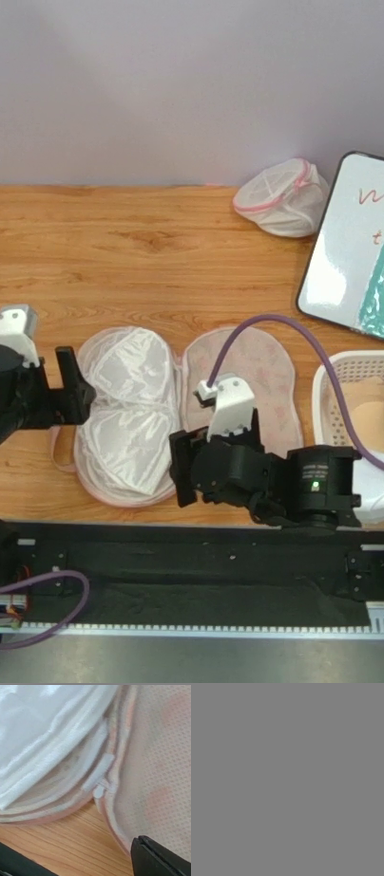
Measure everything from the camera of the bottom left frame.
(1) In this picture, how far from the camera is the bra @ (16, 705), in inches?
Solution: 9.5 in
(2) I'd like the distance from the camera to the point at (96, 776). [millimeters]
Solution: 257 mm
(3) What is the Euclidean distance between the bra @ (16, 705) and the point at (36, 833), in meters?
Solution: 0.107 m
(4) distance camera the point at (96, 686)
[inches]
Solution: 9.6 in
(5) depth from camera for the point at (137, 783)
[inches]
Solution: 10.5 in
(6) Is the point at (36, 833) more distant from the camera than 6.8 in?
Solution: yes
